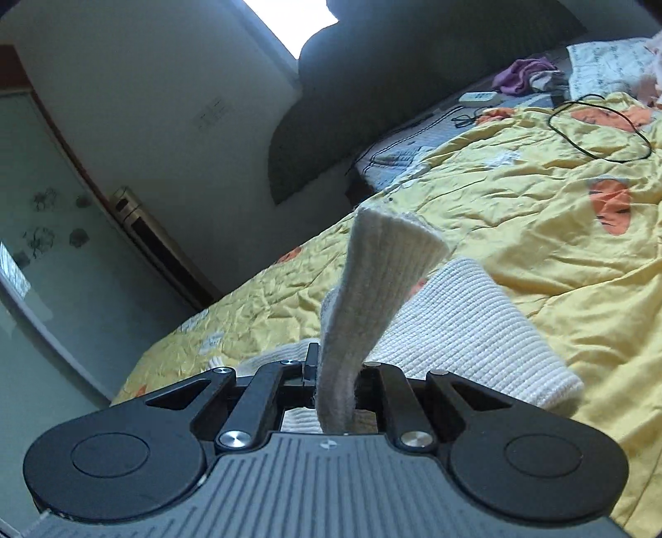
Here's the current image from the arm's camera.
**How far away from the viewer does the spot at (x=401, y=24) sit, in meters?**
It's about 0.993 m away.

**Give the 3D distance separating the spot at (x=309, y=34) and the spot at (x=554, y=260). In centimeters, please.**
Around 142.5 cm.

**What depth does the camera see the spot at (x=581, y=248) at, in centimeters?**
18.7 cm from the camera.

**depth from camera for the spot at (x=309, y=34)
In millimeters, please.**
Its depth is about 1083 mm.

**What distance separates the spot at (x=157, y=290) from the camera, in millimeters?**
Maybe 1440 mm.

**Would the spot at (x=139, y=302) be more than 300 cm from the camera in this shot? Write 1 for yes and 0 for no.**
0

